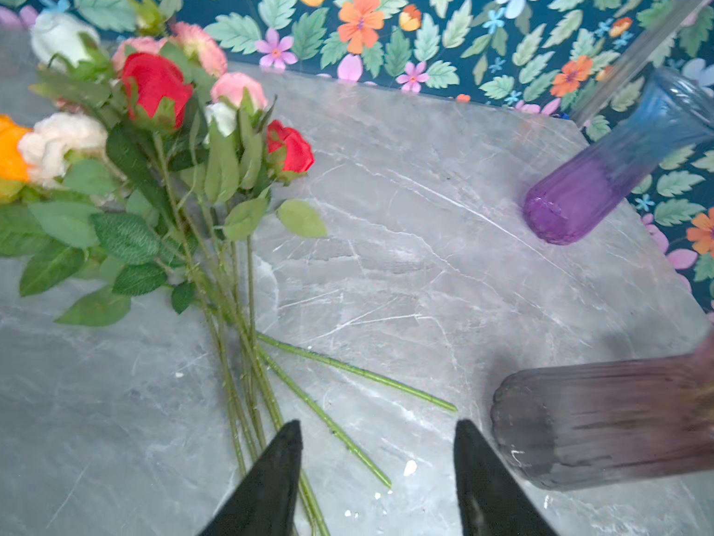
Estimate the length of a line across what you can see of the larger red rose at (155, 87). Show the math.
Real size ≈ 4.8 cm
Edges: (146, 111), (166, 59)
Size in pixels = √((166 − 146)² + (111 − 59)²) = 56 px
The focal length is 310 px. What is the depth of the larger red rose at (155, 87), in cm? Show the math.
Distance from the camera = focal length × real size / size in pixels = 310 × 4.8 / 56 = 26.6 cm
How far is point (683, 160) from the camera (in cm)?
63.4
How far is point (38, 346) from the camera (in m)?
0.235
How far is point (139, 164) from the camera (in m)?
0.267
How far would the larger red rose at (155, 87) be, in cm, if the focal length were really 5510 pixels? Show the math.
Distance from the camera = focal length × real size / size in pixels = 5510 × 4.8 / 56 = 472.3 cm
